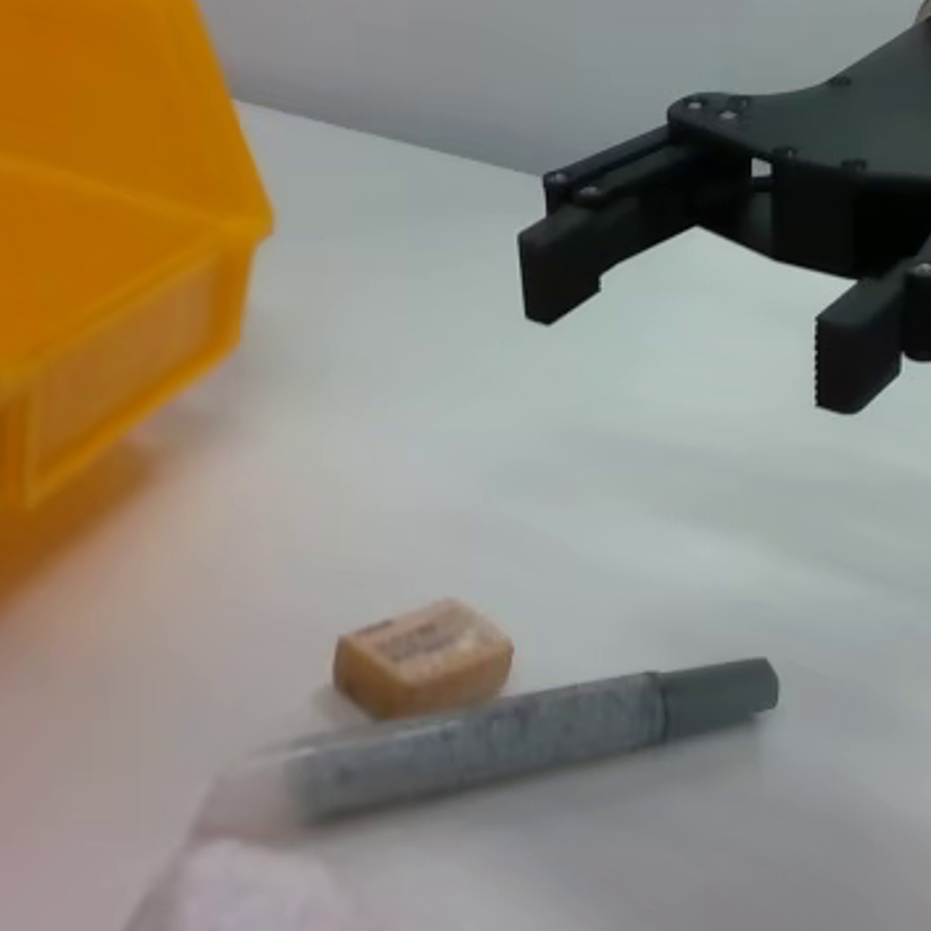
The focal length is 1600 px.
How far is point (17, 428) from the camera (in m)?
0.311
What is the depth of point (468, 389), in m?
0.503
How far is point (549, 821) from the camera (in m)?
0.308
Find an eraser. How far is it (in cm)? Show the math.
Location: (439, 655)
Edges: (343, 690), (504, 637)
Apparent size = sqrt((504 - 343)^2 + (690 - 637)^2) = 169 px
Real size: about 3.5 cm
Depth = focal length * real size / apparent size = 1600 * 3.5 / 169 = 33.1 cm
